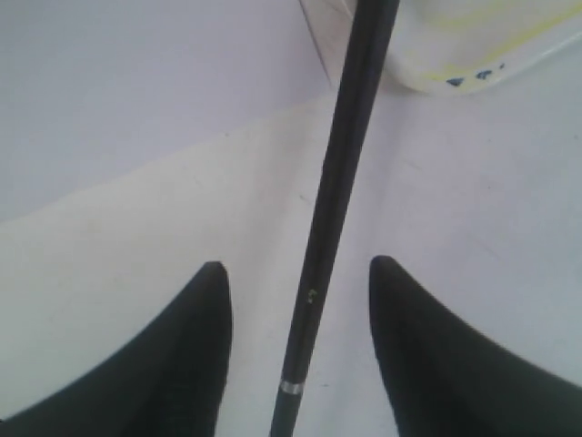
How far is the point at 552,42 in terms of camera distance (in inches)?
5.33

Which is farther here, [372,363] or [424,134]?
[372,363]

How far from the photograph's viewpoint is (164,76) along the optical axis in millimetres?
168

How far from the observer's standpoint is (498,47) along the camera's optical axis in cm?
13.9

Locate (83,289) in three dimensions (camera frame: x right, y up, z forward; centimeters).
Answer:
(-9.4, -4.1, 20.6)

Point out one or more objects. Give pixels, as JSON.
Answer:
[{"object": "brush", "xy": [332, 183]}]

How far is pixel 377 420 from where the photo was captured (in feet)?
0.648

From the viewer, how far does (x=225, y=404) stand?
8.30 inches

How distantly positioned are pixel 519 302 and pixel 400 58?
4.07 inches

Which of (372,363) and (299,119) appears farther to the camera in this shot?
(372,363)

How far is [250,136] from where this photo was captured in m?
0.169

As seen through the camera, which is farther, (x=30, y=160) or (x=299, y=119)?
(x=30, y=160)

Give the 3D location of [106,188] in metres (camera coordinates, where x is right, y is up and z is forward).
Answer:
(-0.076, 0.004, 0.187)

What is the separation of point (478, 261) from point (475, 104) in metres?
0.059

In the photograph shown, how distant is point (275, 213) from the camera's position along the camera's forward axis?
0.579 ft

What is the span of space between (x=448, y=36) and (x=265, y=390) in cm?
16.1

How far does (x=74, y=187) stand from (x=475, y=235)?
162 millimetres

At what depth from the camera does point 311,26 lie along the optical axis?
0.154 m
